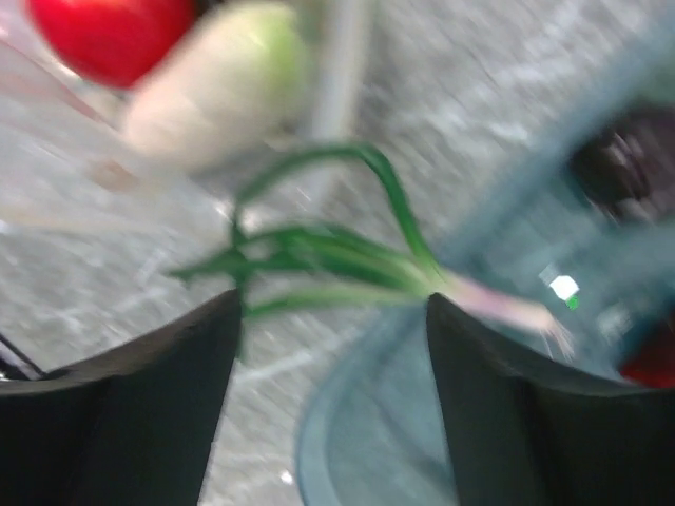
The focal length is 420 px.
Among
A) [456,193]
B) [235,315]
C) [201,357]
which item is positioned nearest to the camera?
[201,357]

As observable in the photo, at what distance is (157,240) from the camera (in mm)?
281

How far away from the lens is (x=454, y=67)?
0.796 ft

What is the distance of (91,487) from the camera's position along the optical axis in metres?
0.068

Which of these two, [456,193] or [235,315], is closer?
[235,315]

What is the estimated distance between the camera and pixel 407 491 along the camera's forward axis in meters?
0.291

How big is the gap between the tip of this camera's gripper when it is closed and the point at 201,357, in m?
0.052

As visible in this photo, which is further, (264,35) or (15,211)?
(15,211)

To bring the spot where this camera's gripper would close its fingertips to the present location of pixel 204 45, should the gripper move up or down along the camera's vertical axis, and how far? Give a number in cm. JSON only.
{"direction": "up", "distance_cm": 11.1}

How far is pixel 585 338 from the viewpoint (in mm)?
259

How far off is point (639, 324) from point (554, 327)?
5.0cm

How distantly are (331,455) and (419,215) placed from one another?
0.591 feet

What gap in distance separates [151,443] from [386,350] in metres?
0.206

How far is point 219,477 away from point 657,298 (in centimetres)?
32.1

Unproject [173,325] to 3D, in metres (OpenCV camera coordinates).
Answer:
(-0.046, 0.020, 0.110)

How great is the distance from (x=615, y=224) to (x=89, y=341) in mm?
363

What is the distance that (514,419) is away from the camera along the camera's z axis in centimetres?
7.2

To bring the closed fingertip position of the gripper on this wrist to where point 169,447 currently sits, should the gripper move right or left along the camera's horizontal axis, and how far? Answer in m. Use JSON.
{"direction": "left", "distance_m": 0.034}

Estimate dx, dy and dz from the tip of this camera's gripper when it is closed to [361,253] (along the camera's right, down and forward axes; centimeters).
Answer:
(1.1, -1.7, 0.8)

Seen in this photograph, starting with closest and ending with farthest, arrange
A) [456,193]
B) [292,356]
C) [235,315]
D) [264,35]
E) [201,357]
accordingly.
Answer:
[201,357]
[235,315]
[264,35]
[456,193]
[292,356]

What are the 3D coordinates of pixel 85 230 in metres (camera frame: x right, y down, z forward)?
(-0.181, -0.014, 0.286)

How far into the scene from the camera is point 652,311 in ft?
0.820

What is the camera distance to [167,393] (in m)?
0.089

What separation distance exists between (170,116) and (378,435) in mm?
239

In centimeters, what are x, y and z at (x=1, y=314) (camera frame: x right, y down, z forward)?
(-25.7, 4.8, 30.5)

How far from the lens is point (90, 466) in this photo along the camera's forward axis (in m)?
0.065
